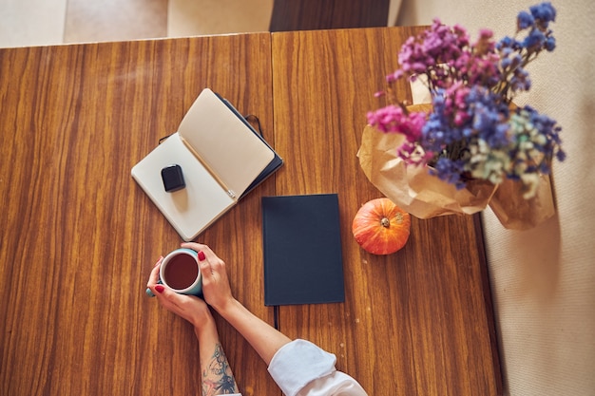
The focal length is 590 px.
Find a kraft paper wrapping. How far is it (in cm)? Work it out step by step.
Pixel: (416, 180)
Opposite edges: (358, 151), (479, 211)
Size in the image = sqrt((479 - 358)^2 + (211 - 151)^2) = 135 px
Real size ≈ 22.3 cm
Depth = focal length * real size / size in the image = 590 * 22.3 / 135 = 97.5 cm
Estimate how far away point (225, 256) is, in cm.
112.3
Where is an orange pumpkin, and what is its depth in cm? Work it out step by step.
Pixel: (381, 227)
Opposite edges: (354, 221), (409, 232)
Size in the image = sqrt((409 - 354)^2 + (232 - 221)^2) = 56 px
Real size ≈ 10.3 cm
Depth = focal length * real size / size in the image = 590 * 10.3 / 56 = 108.5 cm
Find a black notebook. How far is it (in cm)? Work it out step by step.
Pixel: (302, 250)
Opposite edges: (299, 196), (305, 303)
Size in the image = sqrt((305 - 299)^2 + (303 - 196)^2) = 107 px
Real size ≈ 20.5 cm
Depth = focal length * real size / size in the image = 590 * 20.5 / 107 = 113.0 cm
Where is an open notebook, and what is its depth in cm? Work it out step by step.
Pixel: (207, 164)
Opposite edges: (163, 214), (245, 121)
Size in the image = sqrt((245 - 163)^2 + (214 - 121)^2) = 124 px
Real size ≈ 23.9 cm
Depth = focal length * real size / size in the image = 590 * 23.9 / 124 = 113.7 cm
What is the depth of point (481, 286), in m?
1.099
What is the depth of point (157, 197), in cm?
114.3
